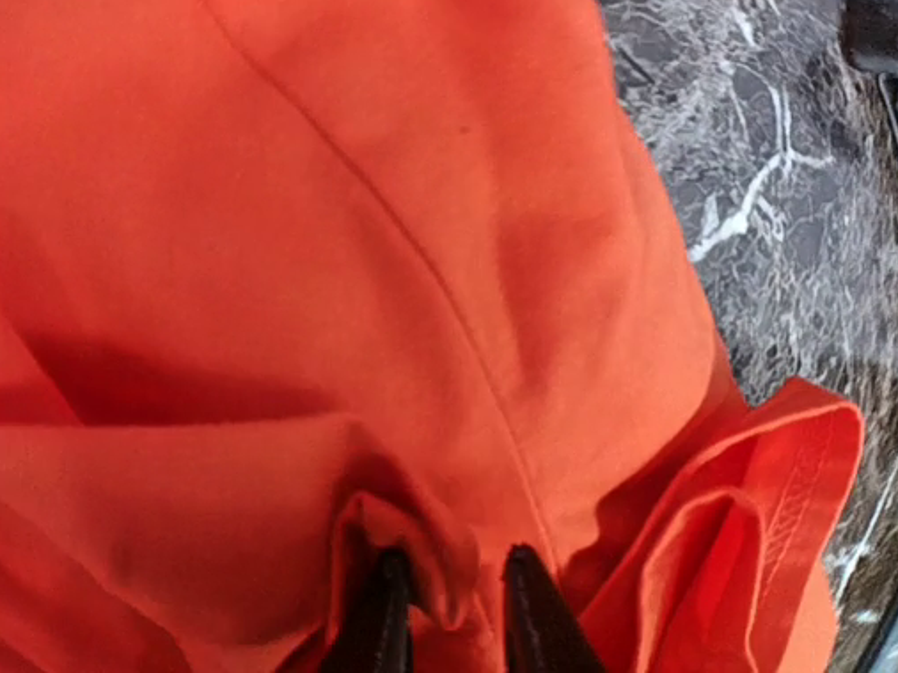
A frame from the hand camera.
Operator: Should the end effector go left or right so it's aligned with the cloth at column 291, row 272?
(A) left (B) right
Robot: A
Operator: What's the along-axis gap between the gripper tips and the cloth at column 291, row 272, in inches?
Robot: 0.5 in
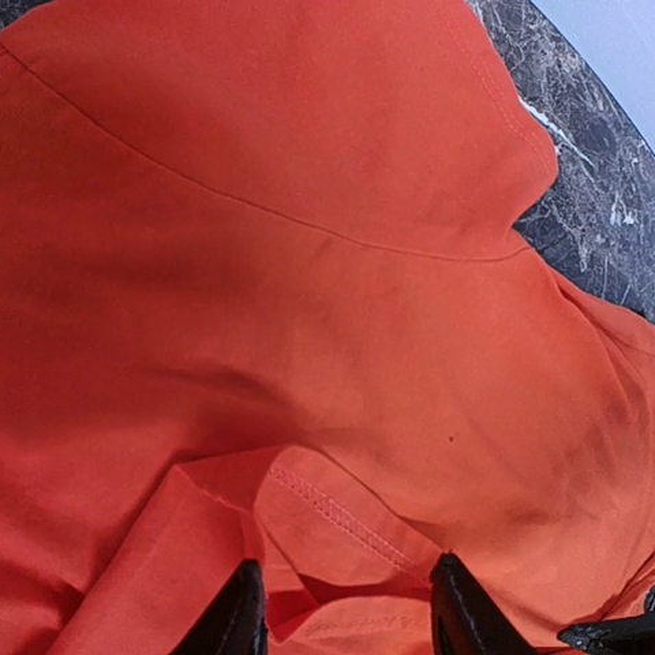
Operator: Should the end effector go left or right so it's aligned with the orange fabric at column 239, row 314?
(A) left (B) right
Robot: A
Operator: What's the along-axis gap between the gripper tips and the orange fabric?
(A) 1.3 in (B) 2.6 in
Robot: B
